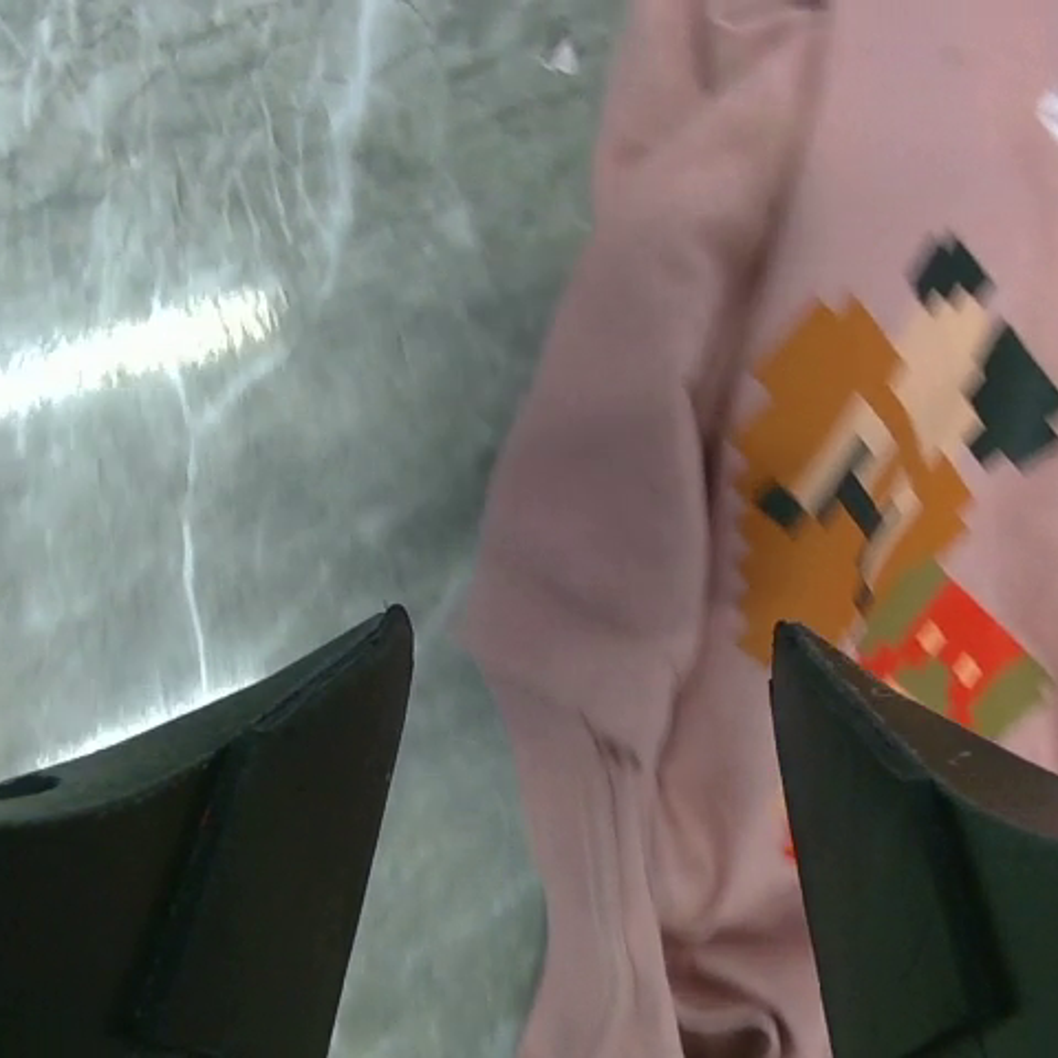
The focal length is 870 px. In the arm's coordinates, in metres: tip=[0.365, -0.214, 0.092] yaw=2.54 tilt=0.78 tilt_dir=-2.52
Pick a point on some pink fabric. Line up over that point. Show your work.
Pink fabric: at (790, 148)
Where the gripper would land: (528, 578)
Offset right in the image ≈ 0.051 m
Offset up in the image ≈ 0.092 m
Image right, in the arm's axes = (cos(yaw), sin(yaw)) = (cos(2.54), sin(2.54)) = (-0.824, 0.566)
Image up, in the arm's axes = (-sin(yaw), cos(yaw)) = (-0.566, -0.824)
Move = offset right × image right + offset up × image up = 0.051 × (-0.824, 0.566) + 0.092 × (-0.566, -0.824) = (-0.094, -0.047) m
New position = tip + move = (0.365, -0.214) + (-0.094, -0.047) = (0.271, -0.261) m
Distance to move = √((-0.094)² + (-0.047)²) = 0.105 m
Lined up to begin with (within 0.02 m)? 0.105 ≥ 0.02, so no
